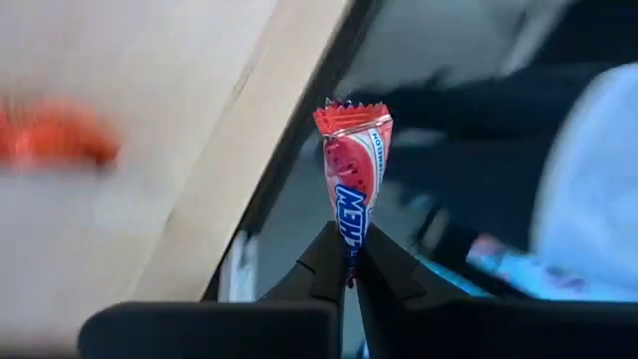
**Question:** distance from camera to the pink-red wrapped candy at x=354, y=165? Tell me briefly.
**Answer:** Approximately 0.078 m.

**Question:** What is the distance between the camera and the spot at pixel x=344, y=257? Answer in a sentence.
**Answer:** The camera is 0.081 m from the spot at pixel x=344, y=257.

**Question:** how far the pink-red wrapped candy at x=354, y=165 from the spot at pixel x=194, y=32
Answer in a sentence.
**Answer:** The distance is about 0.172 m.

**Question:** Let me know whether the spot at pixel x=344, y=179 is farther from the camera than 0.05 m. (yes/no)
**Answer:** Yes

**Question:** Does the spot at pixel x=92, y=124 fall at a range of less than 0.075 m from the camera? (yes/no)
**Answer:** No

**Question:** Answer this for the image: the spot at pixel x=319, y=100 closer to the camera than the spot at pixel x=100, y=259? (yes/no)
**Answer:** No

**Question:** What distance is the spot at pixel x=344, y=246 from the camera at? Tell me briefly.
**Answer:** About 0.086 m.

